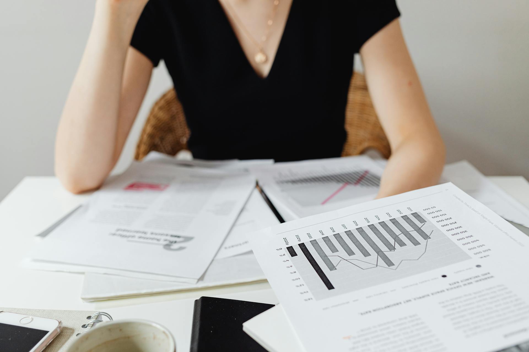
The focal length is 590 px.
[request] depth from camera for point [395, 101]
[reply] Approximately 83.3 cm.
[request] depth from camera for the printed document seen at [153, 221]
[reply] Approximately 69.6 cm.
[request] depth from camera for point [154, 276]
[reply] Approximately 59.6 cm.
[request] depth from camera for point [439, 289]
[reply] Approximately 45.4 cm.
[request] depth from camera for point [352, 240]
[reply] Approximately 51.0 cm.
